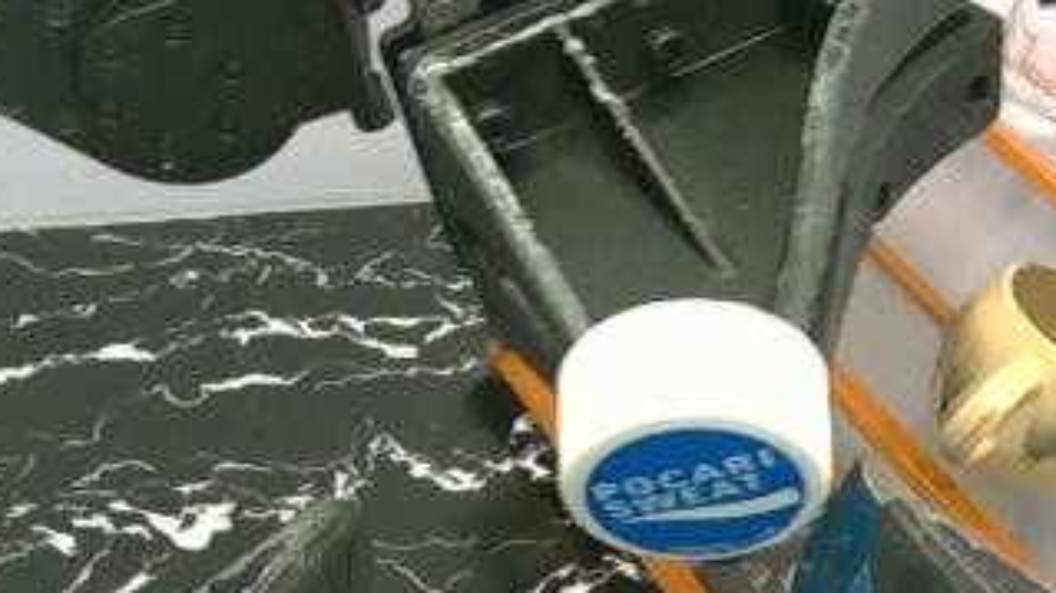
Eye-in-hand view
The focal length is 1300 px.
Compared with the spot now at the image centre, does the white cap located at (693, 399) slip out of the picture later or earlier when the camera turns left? earlier
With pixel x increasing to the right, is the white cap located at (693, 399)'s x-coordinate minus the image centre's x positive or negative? positive
